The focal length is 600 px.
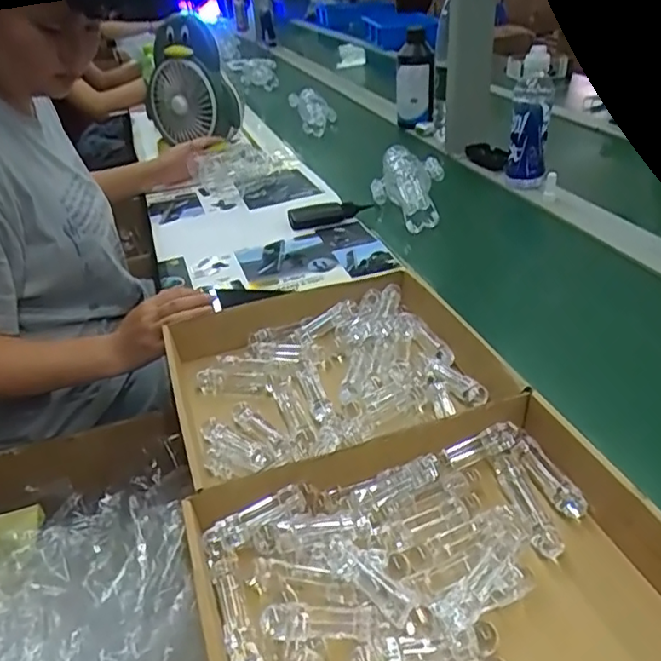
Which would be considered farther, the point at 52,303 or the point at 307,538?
the point at 52,303

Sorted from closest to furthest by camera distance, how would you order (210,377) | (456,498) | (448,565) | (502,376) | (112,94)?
1. (448,565)
2. (456,498)
3. (502,376)
4. (210,377)
5. (112,94)

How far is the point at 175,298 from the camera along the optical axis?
750 mm

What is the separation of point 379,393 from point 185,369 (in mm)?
236

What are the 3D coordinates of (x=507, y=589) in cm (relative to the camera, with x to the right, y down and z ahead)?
(12.5, 18.2, 42.4)

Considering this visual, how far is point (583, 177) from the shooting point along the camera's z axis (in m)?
1.604

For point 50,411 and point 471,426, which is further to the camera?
point 50,411

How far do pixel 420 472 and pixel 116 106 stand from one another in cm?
196.8

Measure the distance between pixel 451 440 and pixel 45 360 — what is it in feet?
1.645

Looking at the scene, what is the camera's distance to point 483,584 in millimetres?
420

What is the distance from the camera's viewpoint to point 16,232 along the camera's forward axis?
0.762 metres

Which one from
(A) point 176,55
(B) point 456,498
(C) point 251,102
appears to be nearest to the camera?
(B) point 456,498

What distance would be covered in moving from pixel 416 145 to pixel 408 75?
0.577 feet

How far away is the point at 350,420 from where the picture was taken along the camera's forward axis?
1.884 feet

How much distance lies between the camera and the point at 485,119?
50.68 inches

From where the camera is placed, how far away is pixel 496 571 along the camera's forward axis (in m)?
0.419

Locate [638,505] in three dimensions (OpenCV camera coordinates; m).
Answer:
(0.220, 0.125, 0.430)

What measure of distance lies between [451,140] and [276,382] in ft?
2.950

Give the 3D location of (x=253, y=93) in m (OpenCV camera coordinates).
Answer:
(-0.317, -0.977, 2.474)

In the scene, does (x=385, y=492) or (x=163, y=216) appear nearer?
(x=385, y=492)

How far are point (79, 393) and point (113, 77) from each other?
1.902m

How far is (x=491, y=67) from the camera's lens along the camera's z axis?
125.7cm

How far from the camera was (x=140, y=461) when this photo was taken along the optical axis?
0.815m
